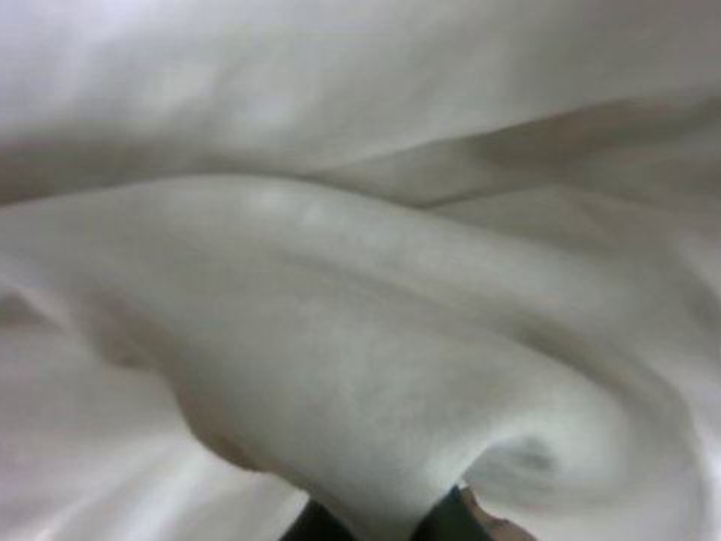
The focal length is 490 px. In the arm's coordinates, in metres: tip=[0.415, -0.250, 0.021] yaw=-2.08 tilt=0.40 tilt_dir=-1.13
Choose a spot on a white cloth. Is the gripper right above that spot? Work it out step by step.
White cloth: at (391, 301)
Spot straight below the gripper: (359, 386)
Error right in the image: about 0.007 m
Error up in the image: about 0.022 m
Image right, in the arm's axes = (cos(yaw), sin(yaw)) = (cos(-2.08), sin(-2.08)) = (-0.487, -0.873)
Image up, in the arm's axes = (-sin(yaw), cos(yaw)) = (0.873, -0.487)
Move = error right * image right + error up * image up = 0.007 * (-0.487, -0.873) + 0.022 * (0.873, -0.487) = (0.016, -0.017) m
Target = tip + move = (0.415, -0.250) + (0.016, -0.017) = (0.431, -0.267) m
Length of the move = sqrt(0.016^2 + (-0.017)^2) = 0.023 m
Lined up (within 0.02 m)? 0.023 >= 0.02, so no
